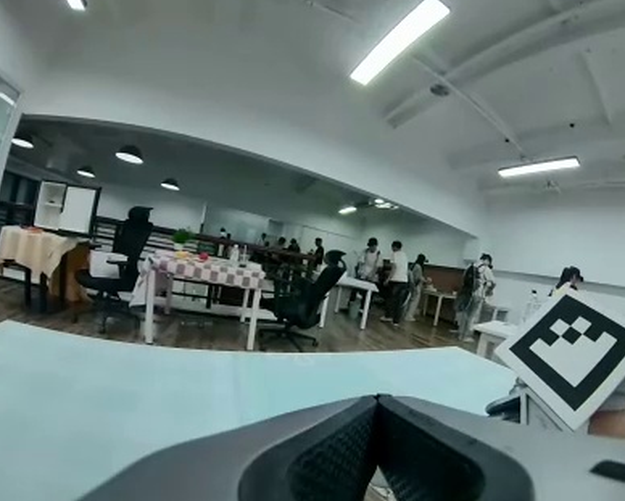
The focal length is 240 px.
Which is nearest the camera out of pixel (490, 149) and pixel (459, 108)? Going with pixel (459, 108).
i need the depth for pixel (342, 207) The depth is 5.43 m.
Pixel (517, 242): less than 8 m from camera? yes
